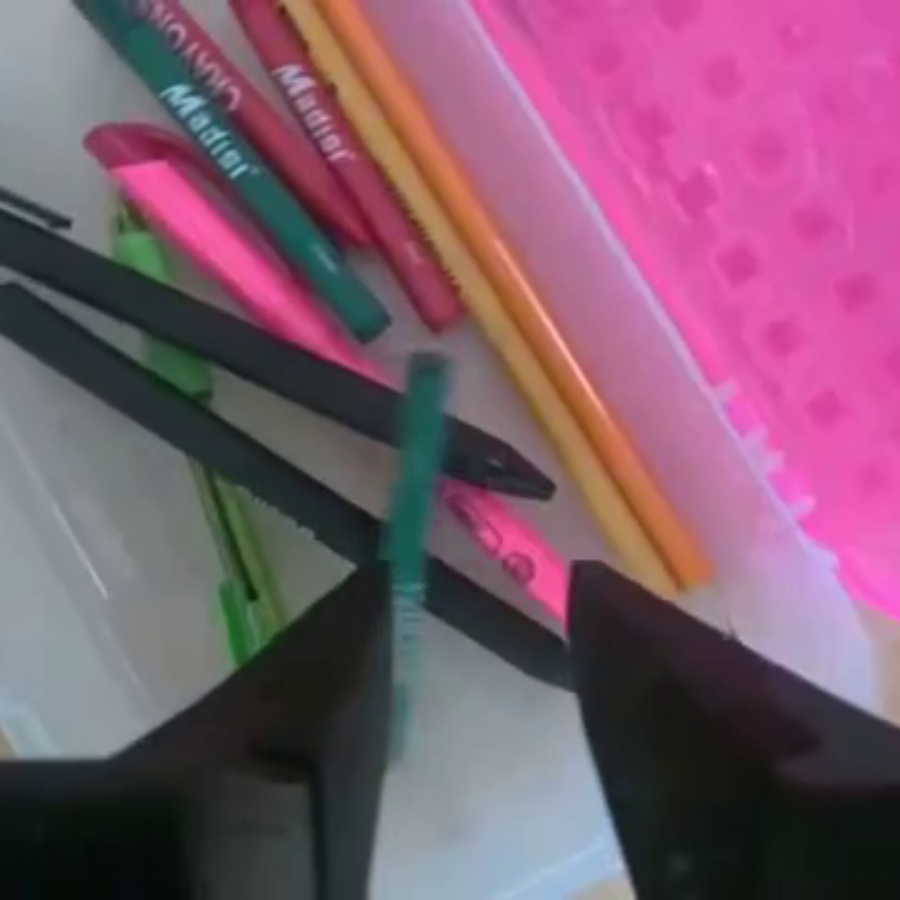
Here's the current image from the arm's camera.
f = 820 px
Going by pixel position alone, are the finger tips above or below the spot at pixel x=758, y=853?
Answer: above
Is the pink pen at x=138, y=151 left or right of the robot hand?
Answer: left
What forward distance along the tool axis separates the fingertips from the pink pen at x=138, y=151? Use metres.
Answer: 0.073
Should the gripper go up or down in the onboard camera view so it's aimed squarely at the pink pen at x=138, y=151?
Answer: up
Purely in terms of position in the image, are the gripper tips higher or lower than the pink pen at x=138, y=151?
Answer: lower
